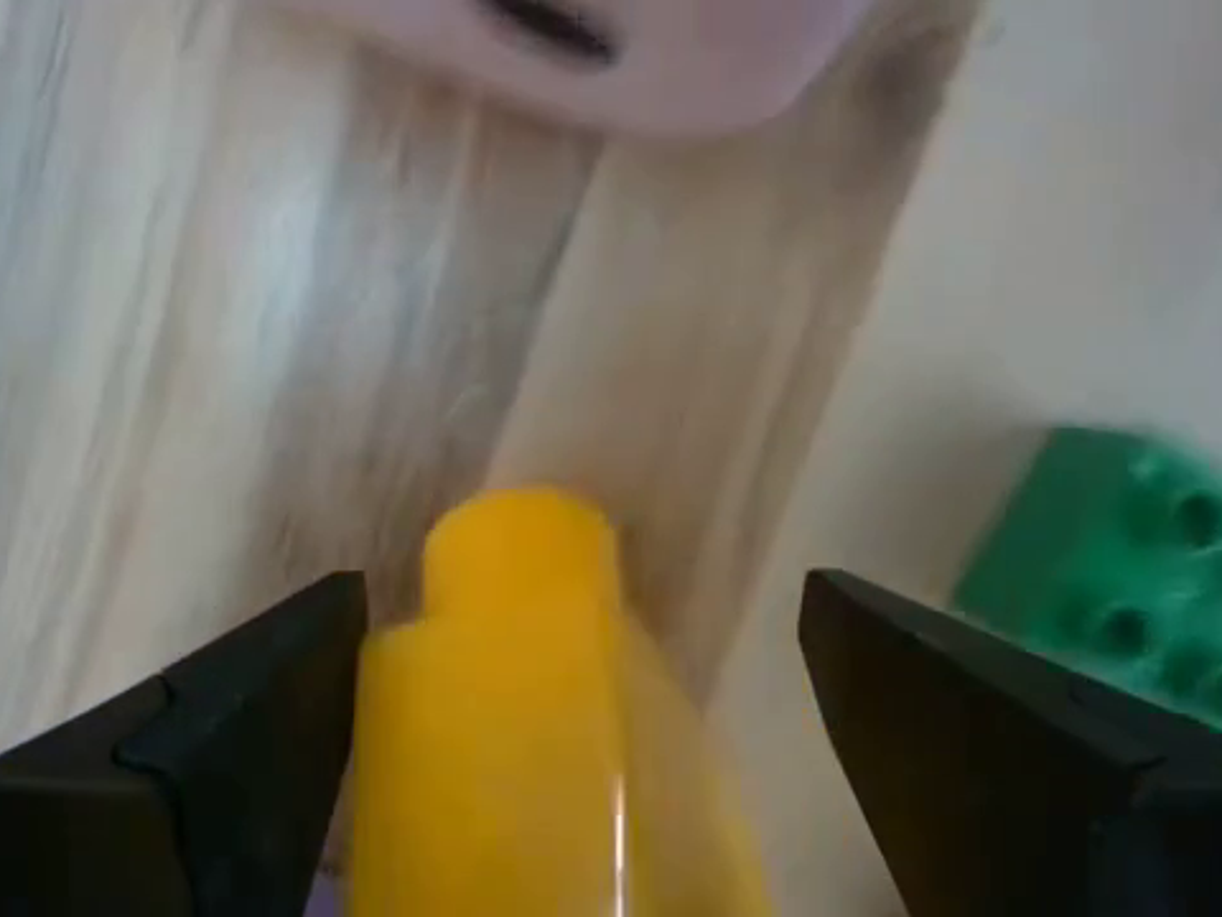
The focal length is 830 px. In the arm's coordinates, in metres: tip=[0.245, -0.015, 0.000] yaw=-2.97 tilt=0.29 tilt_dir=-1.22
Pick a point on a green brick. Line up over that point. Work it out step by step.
Green brick: pixel (1164, 561)
Spot straight below the gripper: (598, 610)
Offset right in the image ~ 0.069 m
Offset up in the image ~ 0.007 m
Image right, in the arm's axes = (cos(yaw), sin(yaw)) = (cos(-2.97), sin(-2.97)) = (-0.985, -0.171)
Image up, in the arm's axes = (-sin(yaw), cos(yaw)) = (0.171, -0.985)
Move = offset right * image right + offset up * image up = 0.069 * (-0.985, -0.171) + 0.007 * (0.171, -0.985) = (-0.067, -0.019) m
Goal = tip + move = (0.245, -0.015) + (-0.067, -0.019) = (0.178, -0.034) m
Distance to move = sqrt((-0.067)**2 + (-0.019)**2) = 0.070 m
Lined up already (within 0.02 m)? 0.070 >= 0.02, so no
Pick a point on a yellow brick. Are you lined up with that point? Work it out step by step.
Yellow brick: pixel (518, 727)
Spot straight below the gripper: (598, 610)
Offset right in the image ~ -0.009 m
Offset up in the image ~ -0.008 m
Image right, in the arm's axes = (cos(yaw), sin(yaw)) = (cos(-2.97), sin(-2.97)) = (-0.985, -0.171)
Image up, in the arm's axes = (-sin(yaw), cos(yaw)) = (0.171, -0.985)
Move = offset right * image right + offset up * image up = -0.009 * (-0.985, -0.171) + (-0.008) * (0.171, -0.985) = (0.007, 0.009) m
Goal = tip + move = (0.245, -0.015) + (0.007, 0.009) = (0.252, -0.006) m
Distance to move = sqrt(0.007**2 + 0.009**2) = 0.011 m
Lined up (within 0.02 m)? 0.011 < 0.02, so yes
